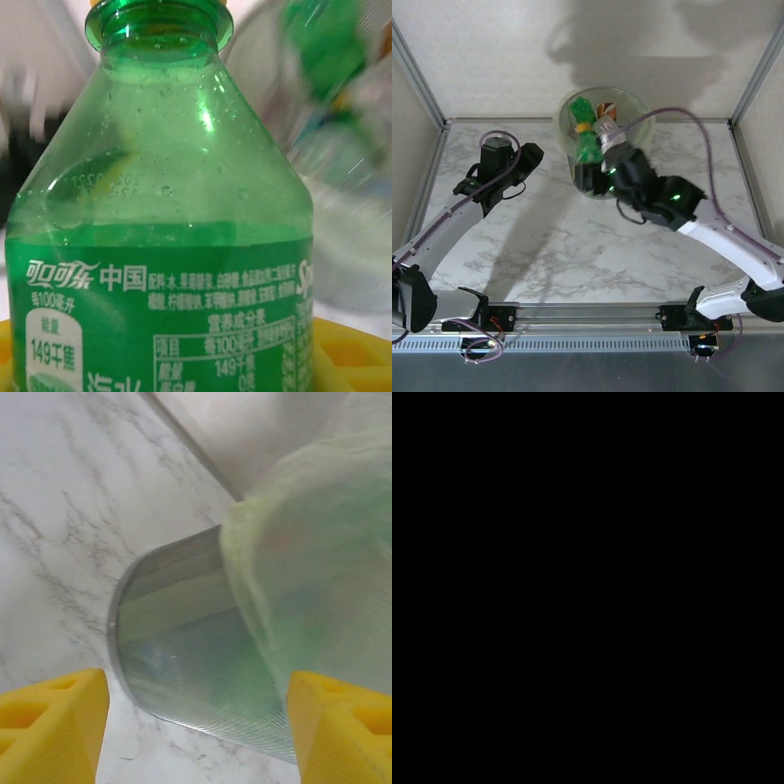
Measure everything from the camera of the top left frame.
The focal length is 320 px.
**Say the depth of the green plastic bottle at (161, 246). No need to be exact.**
5 centimetres

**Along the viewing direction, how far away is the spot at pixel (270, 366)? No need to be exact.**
6 centimetres

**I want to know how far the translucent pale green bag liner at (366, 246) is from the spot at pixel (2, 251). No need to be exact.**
59 centimetres

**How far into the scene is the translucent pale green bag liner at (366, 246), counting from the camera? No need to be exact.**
20 centimetres

